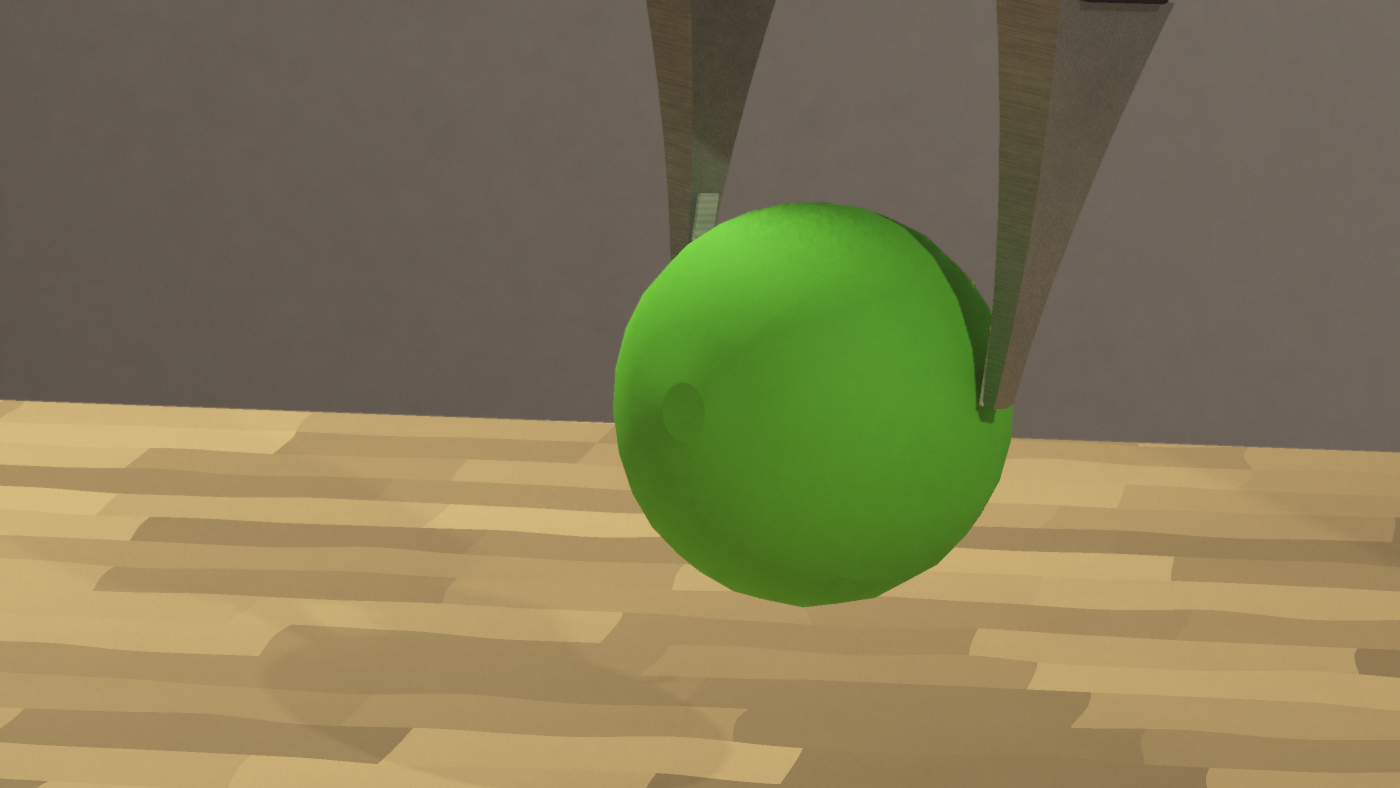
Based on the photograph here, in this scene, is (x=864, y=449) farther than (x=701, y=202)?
No

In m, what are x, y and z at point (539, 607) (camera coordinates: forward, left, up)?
(1.125, 0.038, -0.050)

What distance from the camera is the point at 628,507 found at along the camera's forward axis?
4.029ft

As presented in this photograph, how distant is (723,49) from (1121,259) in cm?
268.5

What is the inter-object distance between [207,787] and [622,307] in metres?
2.815

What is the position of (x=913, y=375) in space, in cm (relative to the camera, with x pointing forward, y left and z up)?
(87.6, -3.9, 0.3)

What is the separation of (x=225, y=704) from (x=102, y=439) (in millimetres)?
279

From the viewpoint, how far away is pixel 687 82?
924mm

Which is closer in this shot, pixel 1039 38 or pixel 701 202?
pixel 1039 38

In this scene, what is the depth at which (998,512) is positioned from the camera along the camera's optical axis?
1.223 meters

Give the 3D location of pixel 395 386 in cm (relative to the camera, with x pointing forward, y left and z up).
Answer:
(389.4, 24.9, 0.6)

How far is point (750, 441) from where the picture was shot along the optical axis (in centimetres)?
87.5

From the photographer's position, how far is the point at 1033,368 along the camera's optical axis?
3.642 metres

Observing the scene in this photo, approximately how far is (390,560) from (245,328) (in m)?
2.795

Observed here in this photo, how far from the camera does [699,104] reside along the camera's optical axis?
3.038 ft

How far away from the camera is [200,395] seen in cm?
397.9

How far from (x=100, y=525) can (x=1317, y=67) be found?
7.826ft

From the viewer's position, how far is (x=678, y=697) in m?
1.047

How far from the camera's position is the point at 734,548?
887mm

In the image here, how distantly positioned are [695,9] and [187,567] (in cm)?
29.8
